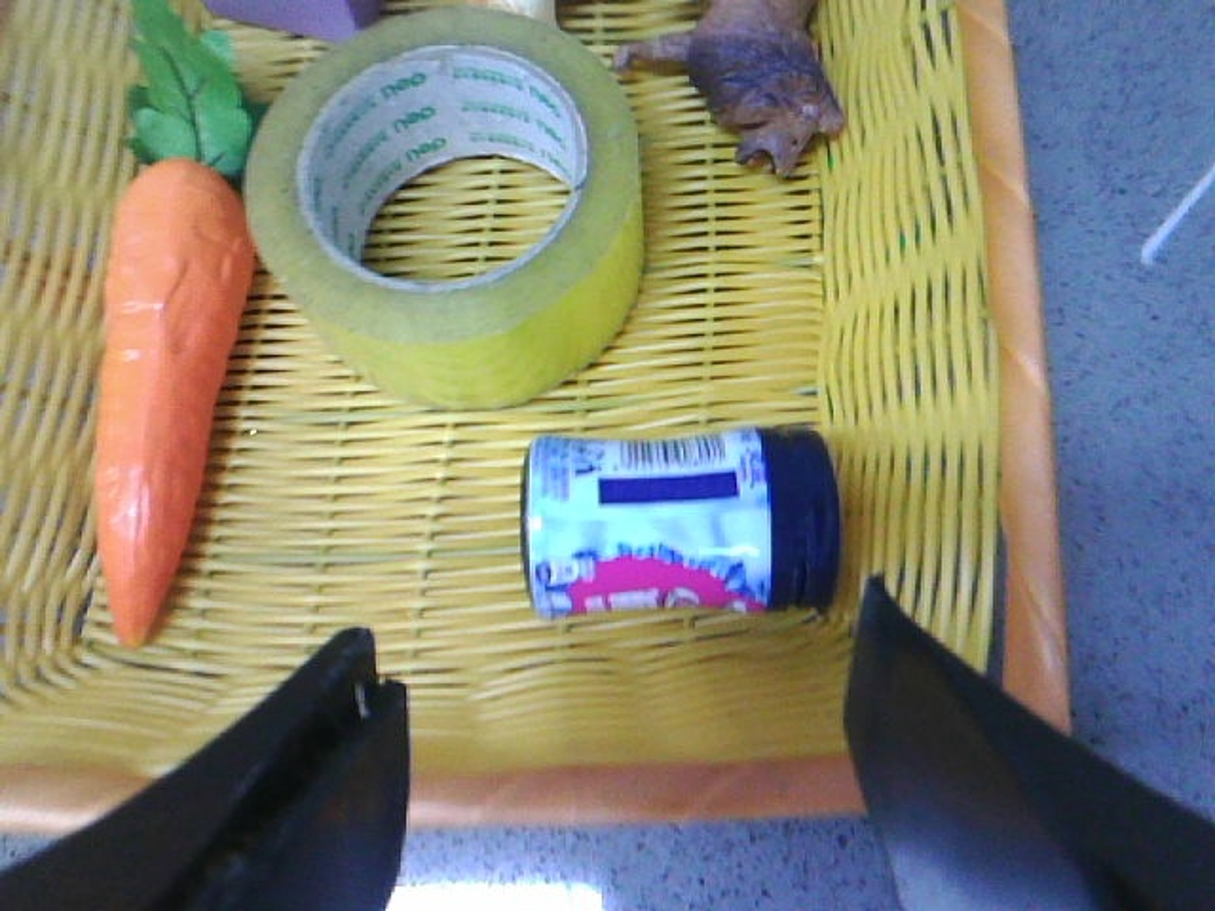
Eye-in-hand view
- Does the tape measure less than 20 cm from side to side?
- yes
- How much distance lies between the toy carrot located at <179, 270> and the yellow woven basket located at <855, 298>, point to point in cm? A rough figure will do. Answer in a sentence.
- The distance separating the toy carrot located at <179, 270> and the yellow woven basket located at <855, 298> is roughly 20 cm.
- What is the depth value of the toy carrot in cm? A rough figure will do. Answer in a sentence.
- Relative to the camera, the toy carrot sits at a depth of 27 cm.
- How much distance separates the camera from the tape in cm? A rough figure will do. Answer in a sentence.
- The distance from the camera to the tape is 29 cm.
